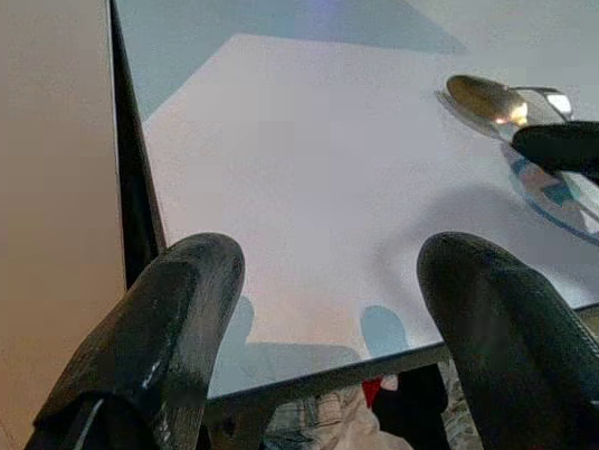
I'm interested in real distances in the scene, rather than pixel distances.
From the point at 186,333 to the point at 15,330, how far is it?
0.927 feet

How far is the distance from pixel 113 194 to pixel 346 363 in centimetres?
14.4

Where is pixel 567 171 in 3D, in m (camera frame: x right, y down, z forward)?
(0.164, -0.033, 0.278)

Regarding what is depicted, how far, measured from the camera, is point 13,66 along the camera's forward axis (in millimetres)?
166

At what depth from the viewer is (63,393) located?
0.199 feet

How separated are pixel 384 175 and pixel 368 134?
38mm

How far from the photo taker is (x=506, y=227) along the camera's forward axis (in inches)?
9.07

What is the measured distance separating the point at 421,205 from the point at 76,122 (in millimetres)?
162

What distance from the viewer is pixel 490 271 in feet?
0.26

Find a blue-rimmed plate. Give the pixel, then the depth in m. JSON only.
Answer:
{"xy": [585, 205], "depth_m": 0.262}

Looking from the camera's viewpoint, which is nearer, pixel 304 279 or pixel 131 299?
pixel 131 299

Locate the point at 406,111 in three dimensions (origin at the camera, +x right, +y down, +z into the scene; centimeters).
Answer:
(7.0, -7.5, 29.8)

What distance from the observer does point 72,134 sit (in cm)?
19.5

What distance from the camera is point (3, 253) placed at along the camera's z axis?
236 millimetres

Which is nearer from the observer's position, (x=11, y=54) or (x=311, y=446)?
(x=11, y=54)

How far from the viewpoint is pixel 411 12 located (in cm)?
48.8

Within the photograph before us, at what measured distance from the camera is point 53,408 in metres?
0.06

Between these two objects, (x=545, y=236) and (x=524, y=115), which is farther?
(x=524, y=115)
